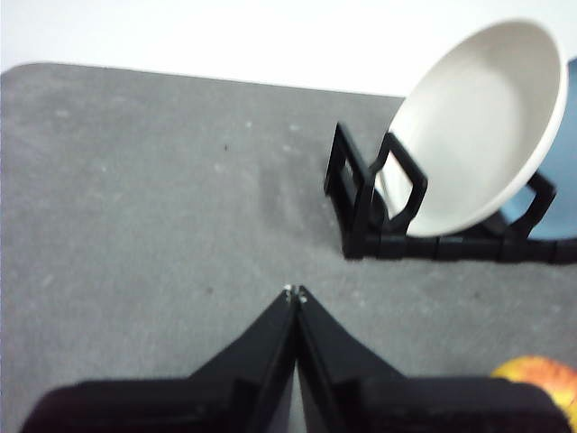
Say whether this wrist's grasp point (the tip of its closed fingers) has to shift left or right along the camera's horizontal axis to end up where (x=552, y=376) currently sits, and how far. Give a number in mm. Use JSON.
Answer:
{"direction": "right", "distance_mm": 135}

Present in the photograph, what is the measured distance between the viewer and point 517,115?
0.343 m

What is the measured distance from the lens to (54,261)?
1.027 feet

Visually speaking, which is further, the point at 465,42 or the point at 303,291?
the point at 465,42

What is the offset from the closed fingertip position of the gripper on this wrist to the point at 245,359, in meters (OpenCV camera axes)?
(-0.010, 0.003, -0.047)

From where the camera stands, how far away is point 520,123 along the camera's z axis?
1.100 ft

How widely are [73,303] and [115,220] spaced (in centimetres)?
9.9

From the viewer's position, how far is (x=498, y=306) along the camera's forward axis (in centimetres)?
33.9

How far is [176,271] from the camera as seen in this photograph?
1.054ft

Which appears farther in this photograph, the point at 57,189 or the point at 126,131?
the point at 126,131

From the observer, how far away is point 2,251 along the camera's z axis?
31.4cm

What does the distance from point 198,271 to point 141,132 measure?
0.900 feet

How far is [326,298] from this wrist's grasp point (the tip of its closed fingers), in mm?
192

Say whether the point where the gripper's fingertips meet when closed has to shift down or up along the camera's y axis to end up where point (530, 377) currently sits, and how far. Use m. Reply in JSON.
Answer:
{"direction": "down", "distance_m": 0.057}

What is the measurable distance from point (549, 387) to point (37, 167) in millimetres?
467

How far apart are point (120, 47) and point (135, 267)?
1.774 feet

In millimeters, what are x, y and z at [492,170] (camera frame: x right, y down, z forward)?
(164, -39, 343)

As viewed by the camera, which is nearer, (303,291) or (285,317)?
(285,317)

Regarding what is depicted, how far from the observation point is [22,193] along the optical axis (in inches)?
14.91

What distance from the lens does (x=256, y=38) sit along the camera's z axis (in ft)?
2.376

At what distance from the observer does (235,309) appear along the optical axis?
0.297m

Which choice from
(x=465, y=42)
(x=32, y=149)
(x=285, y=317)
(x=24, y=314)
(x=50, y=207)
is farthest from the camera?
(x=32, y=149)

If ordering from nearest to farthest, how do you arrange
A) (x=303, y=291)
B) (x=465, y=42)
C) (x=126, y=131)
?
(x=303, y=291) → (x=465, y=42) → (x=126, y=131)

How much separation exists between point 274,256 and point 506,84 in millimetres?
256

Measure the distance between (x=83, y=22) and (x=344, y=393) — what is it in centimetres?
79.4

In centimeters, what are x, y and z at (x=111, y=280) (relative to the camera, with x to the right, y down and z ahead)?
(-13.6, 4.7, 30.4)

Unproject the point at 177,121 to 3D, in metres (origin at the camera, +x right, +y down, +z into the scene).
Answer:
(-0.163, -0.132, 0.566)
